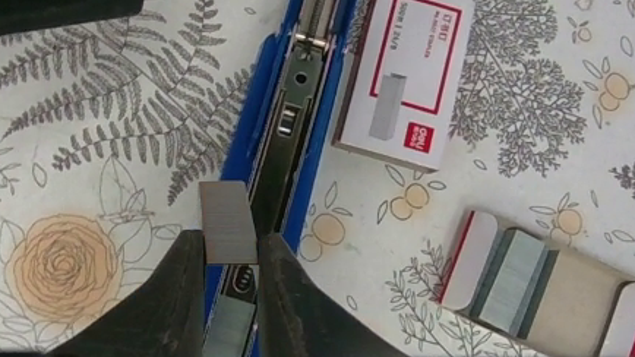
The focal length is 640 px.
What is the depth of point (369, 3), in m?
0.249
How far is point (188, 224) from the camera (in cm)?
23.6
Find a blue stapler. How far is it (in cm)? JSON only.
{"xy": [291, 91], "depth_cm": 21.8}
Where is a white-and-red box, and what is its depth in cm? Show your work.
Pixel: (417, 31)
Edge pixels: (358, 59), (457, 87)
Apparent size = √((457 - 358)² + (87 - 59)²) = 103 px
Physical size ≈ 3.9 cm
Distance = focal length × physical size / apparent size = 640 × 3.9 / 103 = 24.2 cm
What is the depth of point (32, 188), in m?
0.235
